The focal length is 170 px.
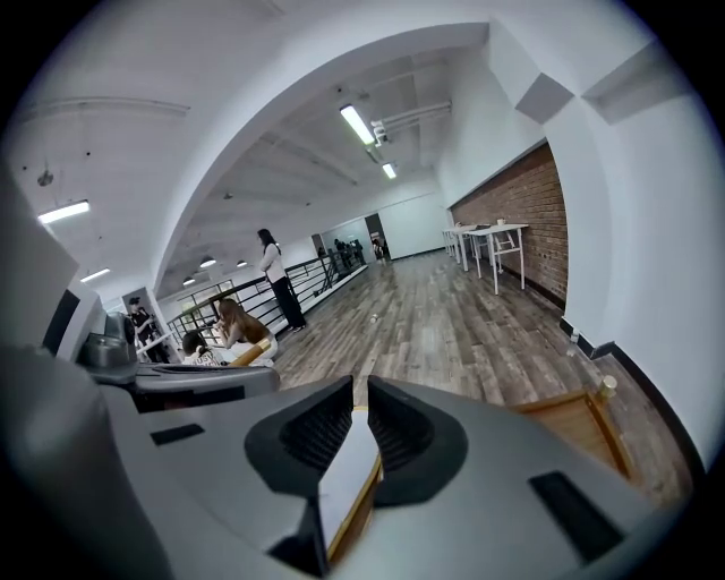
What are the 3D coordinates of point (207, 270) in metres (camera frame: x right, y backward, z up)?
(-4.763, -4.251, 0.792)

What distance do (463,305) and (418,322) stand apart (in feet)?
1.904

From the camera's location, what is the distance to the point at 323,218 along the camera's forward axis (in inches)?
205.75

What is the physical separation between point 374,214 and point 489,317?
186.86 inches

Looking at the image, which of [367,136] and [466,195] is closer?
[367,136]

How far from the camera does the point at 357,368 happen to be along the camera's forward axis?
55.02 inches

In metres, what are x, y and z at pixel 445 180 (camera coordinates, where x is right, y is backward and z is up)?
(2.265, -3.829, 3.090)

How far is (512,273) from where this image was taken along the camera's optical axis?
2004 millimetres

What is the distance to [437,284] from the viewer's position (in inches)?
104.67

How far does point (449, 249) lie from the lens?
14.561 feet

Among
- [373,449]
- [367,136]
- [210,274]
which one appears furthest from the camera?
[210,274]

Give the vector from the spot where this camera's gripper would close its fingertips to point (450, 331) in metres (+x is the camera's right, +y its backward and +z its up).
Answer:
(0.821, -1.346, -0.275)

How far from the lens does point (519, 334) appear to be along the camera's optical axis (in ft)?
3.450

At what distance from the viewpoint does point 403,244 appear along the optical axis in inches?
204.71

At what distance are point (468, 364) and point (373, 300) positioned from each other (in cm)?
198.1

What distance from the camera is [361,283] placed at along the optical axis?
443.9cm

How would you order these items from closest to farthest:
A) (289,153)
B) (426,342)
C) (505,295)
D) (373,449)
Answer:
(373,449)
(426,342)
(505,295)
(289,153)

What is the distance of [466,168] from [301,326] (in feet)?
12.791

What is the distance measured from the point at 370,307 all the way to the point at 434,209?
13.488 ft

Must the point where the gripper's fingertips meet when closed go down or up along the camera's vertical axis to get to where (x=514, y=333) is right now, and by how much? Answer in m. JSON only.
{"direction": "down", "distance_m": 0.251}

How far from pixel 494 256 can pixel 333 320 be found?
2.300 metres

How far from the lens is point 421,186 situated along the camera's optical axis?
4592 mm

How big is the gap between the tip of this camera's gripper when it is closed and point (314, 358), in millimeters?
1814

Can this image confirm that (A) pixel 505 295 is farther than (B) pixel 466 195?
No

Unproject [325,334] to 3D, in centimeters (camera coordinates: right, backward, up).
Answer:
(-47.0, -220.6, -51.7)

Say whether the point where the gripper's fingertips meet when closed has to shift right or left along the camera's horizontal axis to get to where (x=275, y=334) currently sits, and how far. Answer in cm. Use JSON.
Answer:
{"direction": "left", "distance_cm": 140.0}

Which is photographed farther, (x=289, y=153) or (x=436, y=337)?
(x=289, y=153)
